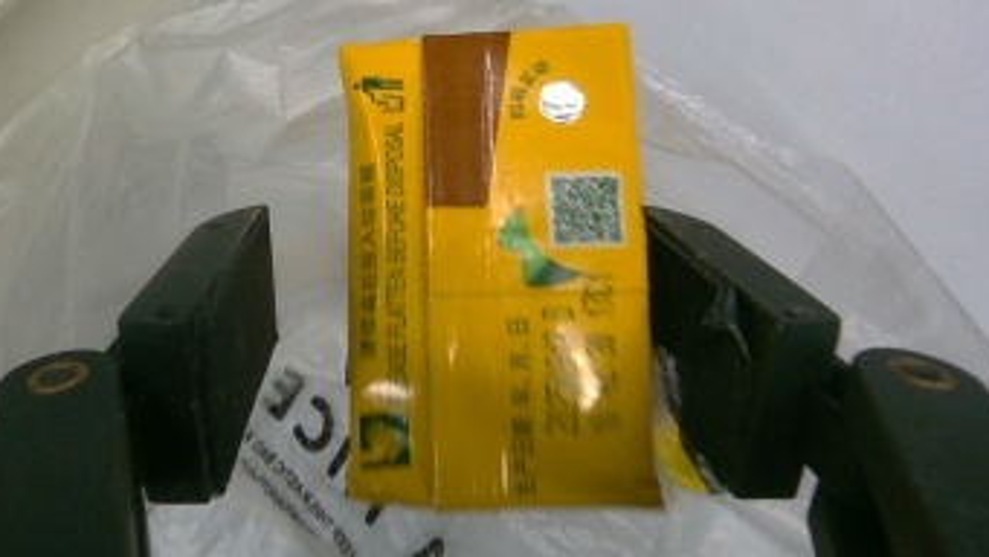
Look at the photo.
<question>How wide should I open the fingers to get around the yellow drink carton @ (497, 175)?</question>
<answer>Roughly 3.8 centimeters</answer>
<question>Okay, and how long is the yellow drink carton @ (497, 175)?</question>
<answer>Roughly 6.0 centimeters</answer>
<question>Let me know the depth of the yellow drink carton @ (497, 175).</question>
<answer>Roughly 8.1 centimeters</answer>
